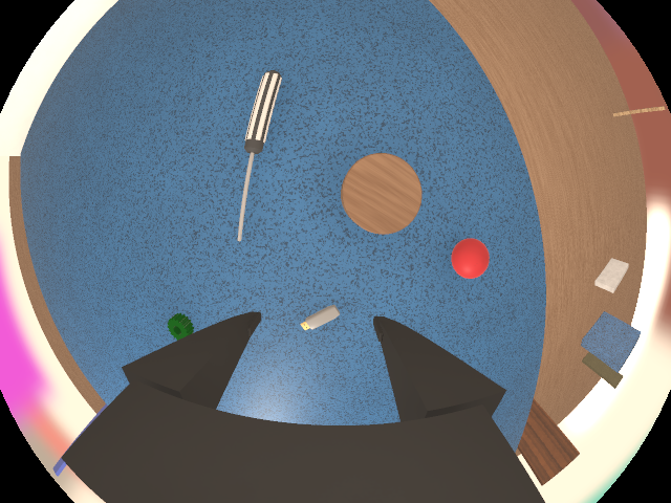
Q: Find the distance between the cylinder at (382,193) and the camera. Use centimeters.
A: 15.6 centimetres
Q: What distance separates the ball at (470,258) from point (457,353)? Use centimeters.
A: 13.4 centimetres
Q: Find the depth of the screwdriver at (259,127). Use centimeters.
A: 15.4 centimetres
